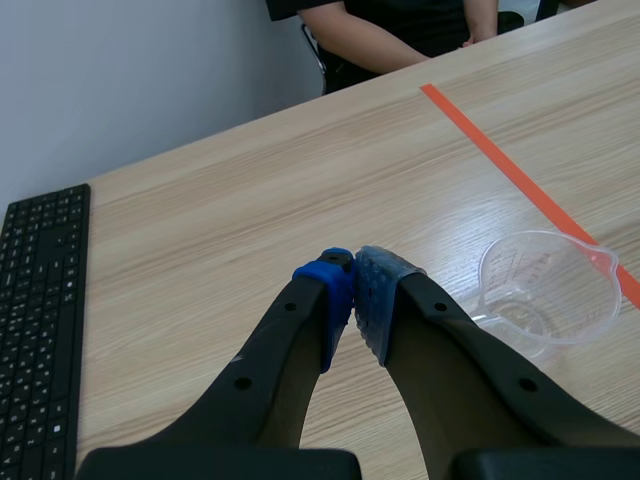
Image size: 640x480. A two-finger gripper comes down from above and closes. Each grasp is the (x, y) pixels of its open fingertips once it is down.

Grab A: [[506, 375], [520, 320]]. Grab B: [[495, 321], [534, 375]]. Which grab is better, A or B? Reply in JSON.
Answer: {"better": "A", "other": "off_balance"}

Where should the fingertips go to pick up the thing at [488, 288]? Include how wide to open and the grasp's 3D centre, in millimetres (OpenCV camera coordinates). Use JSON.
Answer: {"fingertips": [[464, 270], [541, 307]], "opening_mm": 64, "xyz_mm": [146, 34, 321]}

